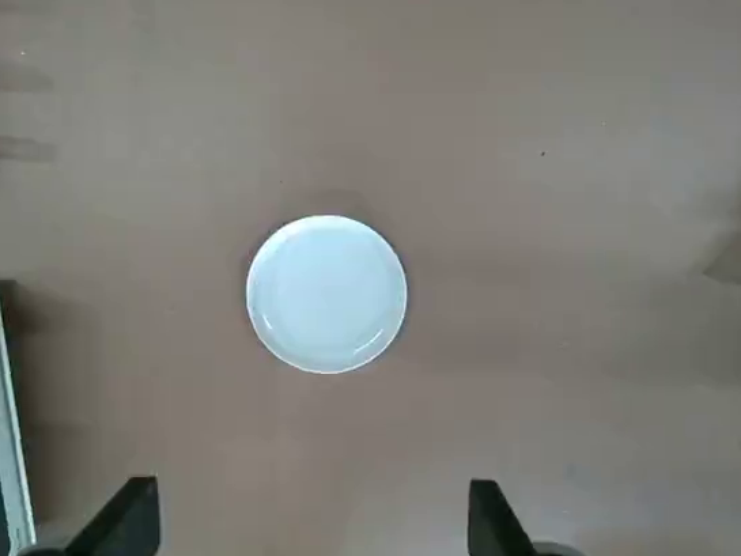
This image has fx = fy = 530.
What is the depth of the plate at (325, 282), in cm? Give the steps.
True size ≈ 18.6 cm
Opposite edges: (246, 294), (407, 294)
Size in the image = 407 − 246 = 161 px
Distance = focal length × true size ÷ size in the image = 530 × 18.6 ÷ 161 = 61.2 cm
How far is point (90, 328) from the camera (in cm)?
63.5
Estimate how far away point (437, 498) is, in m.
0.69
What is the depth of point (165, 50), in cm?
56.7
